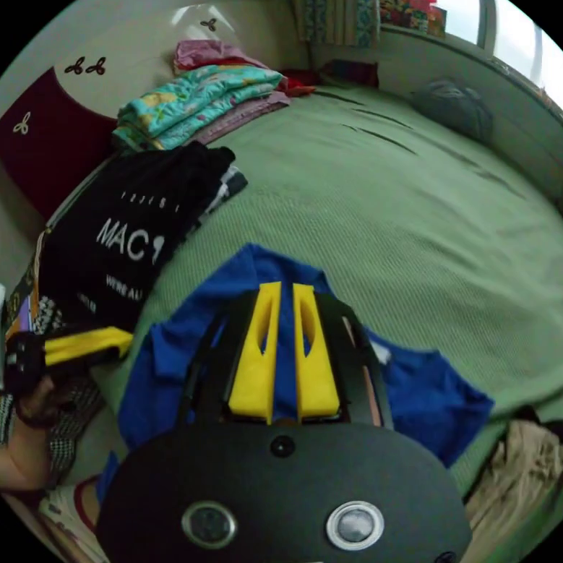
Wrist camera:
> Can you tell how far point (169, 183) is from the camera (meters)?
0.289 m
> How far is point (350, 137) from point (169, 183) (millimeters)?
564 mm
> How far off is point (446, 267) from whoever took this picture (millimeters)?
301 mm
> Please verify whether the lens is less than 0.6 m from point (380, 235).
Yep
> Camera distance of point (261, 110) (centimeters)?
67.6 cm
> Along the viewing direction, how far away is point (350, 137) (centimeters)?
54.4 cm
